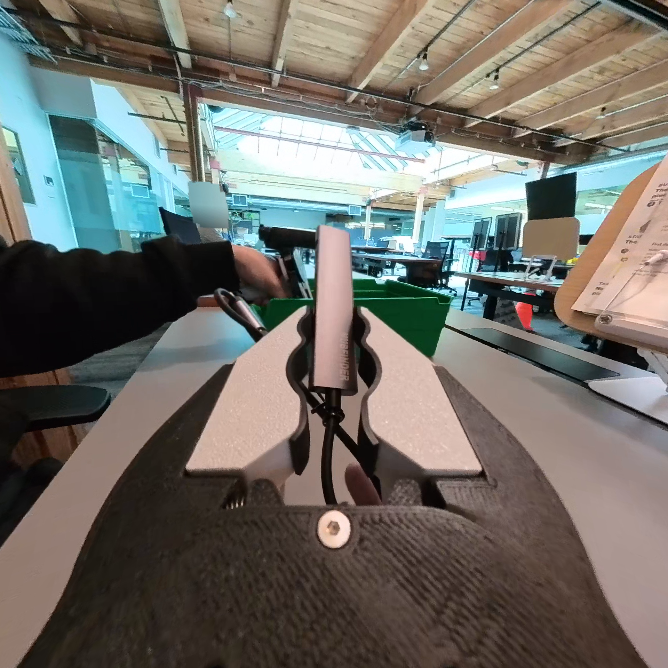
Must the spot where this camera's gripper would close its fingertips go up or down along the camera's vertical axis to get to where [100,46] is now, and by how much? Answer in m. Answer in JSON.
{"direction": "up", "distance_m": 3.793}

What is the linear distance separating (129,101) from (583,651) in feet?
24.393

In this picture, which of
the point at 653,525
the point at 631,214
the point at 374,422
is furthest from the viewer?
the point at 631,214

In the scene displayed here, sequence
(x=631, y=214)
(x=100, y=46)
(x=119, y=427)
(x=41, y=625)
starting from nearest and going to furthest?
1. (x=41, y=625)
2. (x=119, y=427)
3. (x=631, y=214)
4. (x=100, y=46)

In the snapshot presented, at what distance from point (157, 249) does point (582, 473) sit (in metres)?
0.496

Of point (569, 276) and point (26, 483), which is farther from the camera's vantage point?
point (569, 276)

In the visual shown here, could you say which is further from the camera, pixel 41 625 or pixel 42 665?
pixel 41 625

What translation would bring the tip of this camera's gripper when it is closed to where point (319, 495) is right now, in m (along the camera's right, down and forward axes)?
(-0.010, 0.129, 0.047)

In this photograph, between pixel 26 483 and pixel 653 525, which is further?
pixel 26 483

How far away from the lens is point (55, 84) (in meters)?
3.689

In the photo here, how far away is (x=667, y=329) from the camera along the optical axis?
0.883ft

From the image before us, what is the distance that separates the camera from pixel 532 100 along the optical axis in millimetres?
4883

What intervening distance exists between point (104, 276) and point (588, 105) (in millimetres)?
7172

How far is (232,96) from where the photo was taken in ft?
14.384

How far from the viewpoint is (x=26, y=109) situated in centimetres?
345.3

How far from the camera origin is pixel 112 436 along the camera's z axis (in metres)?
0.245

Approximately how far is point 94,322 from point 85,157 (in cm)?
576.6

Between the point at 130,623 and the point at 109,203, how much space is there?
6.004 metres

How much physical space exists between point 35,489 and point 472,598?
0.381 metres

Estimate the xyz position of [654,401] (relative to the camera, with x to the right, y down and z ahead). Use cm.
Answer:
(40.1, 8.4, 35.1)

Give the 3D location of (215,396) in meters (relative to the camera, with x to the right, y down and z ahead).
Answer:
(-0.034, 0.018, 0.081)

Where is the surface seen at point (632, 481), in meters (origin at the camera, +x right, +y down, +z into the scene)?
(0.243, 0.120, 0.228)

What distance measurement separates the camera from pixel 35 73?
359.2 centimetres

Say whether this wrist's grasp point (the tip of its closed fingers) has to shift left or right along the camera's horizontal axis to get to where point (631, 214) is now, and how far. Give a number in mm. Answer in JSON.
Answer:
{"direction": "right", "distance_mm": 369}

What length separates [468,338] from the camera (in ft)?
1.896

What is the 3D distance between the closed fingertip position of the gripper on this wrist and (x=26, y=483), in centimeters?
34.8

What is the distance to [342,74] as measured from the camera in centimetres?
447.3
